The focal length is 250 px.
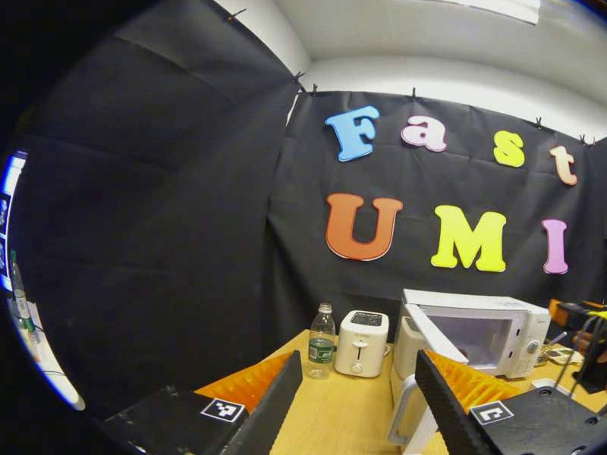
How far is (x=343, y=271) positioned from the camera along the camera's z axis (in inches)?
36.35

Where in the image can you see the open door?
(418, 418)

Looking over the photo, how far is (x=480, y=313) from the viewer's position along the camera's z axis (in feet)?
1.327

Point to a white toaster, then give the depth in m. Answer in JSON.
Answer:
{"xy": [362, 342], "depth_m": 0.482}

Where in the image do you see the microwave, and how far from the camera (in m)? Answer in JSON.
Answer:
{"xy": [492, 326], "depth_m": 0.452}

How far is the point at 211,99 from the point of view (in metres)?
0.738

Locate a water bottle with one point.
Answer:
(320,342)

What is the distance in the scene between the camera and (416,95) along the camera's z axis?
103.0 centimetres

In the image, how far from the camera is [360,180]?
0.985m

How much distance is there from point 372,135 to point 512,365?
1135mm

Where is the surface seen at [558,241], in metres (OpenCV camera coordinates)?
(1.079, 0.037, 0.603)

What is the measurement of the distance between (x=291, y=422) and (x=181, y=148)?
85.8cm

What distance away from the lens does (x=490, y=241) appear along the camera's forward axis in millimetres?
772

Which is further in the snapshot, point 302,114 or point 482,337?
point 302,114

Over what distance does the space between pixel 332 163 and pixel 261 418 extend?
1.056m

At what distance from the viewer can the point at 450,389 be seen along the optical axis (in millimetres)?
72

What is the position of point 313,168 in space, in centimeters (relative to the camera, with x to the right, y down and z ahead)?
(3.6, -29.2, 103.7)

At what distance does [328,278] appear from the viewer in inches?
36.45

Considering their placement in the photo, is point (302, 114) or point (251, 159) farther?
point (302, 114)

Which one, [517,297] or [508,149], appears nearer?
[517,297]

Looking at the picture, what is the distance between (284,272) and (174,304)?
0.473 metres
